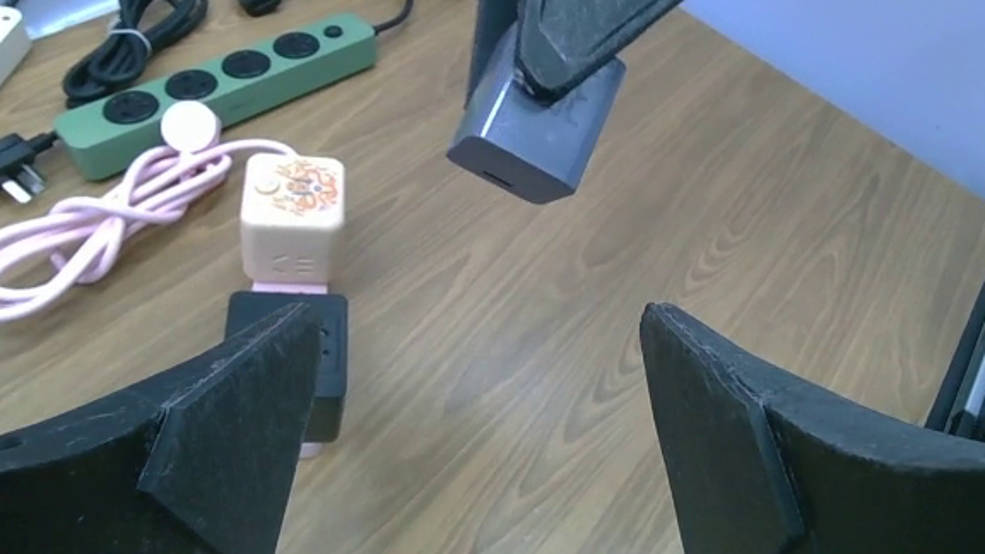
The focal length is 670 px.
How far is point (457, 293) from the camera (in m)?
0.47
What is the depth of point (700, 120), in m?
0.63
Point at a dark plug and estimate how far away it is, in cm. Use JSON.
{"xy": [2, 165], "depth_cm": 41.9}
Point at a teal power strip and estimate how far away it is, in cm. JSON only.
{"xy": [247, 82], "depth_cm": 49.9}
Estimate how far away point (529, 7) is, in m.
0.14
